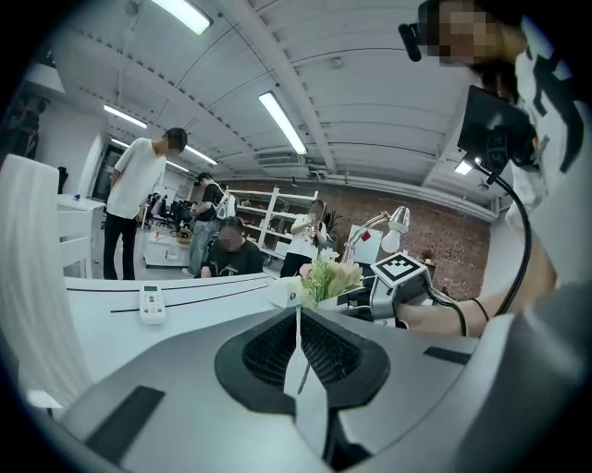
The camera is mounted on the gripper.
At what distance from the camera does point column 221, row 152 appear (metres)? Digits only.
3.485
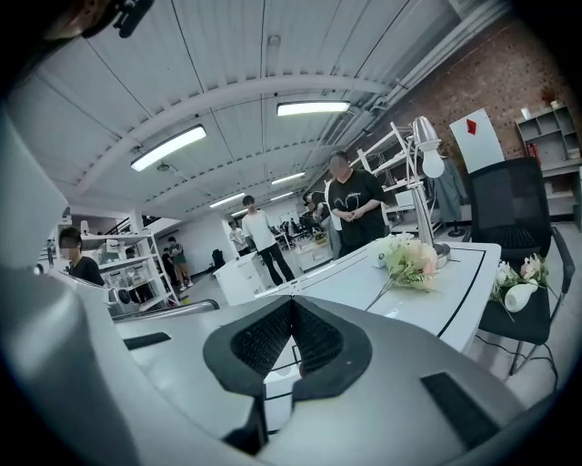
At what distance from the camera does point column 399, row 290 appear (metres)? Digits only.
0.283
